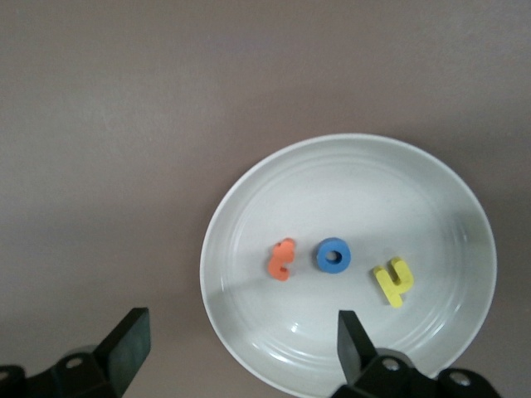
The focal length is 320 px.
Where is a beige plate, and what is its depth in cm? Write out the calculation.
Location: (274, 177)
Endpoints: (202, 291), (492, 234)
Apparent size = sqrt((492 - 202)**2 + (291 - 234)**2) = 296 px
Physical size ~ 19.6 cm
Distance from the camera = focal length * physical size / apparent size = 320 * 19.6 / 296 = 21.2 cm
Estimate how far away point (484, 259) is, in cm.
21.0
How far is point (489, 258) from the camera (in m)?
0.207
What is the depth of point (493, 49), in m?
0.202
